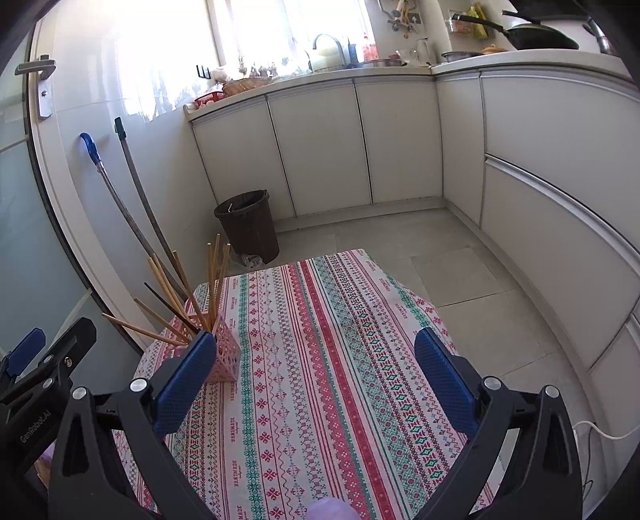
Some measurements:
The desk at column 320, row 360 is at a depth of 0.370 metres.
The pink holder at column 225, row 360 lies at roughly 0.342 metres from the camera.
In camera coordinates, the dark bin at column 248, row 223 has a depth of 0.997 metres.
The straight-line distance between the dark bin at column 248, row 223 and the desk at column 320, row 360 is 0.761 metres.
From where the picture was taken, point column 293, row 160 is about 1.110 metres away.
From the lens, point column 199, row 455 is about 0.250 metres away.
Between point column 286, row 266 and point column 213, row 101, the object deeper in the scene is point column 213, row 101.
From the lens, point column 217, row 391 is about 0.347 metres away.
